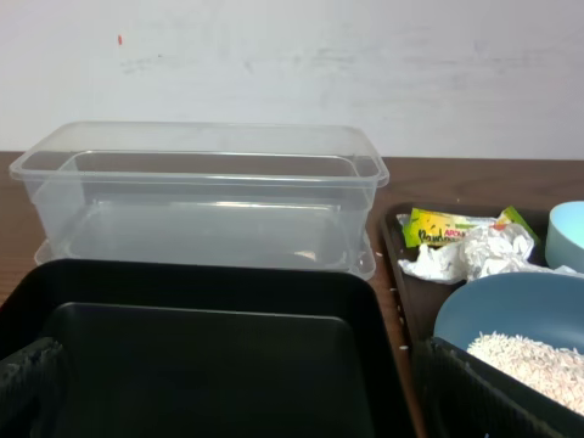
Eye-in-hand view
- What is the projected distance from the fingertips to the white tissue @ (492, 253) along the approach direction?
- 22.4 cm.
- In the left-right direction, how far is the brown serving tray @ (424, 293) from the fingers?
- 16.4 cm right.
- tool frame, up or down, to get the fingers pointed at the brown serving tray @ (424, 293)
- Down.
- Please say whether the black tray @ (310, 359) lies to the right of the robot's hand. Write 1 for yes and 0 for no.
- 1
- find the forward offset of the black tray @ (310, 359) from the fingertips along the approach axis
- 14.4 cm.
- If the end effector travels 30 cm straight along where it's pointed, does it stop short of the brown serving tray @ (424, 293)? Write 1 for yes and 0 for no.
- 0
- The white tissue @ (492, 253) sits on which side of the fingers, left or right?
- Right.
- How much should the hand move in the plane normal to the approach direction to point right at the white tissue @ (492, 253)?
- 22.1 cm right and 10.5 cm down.
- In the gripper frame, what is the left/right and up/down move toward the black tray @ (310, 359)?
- 5.3 cm right and 14.7 cm down.
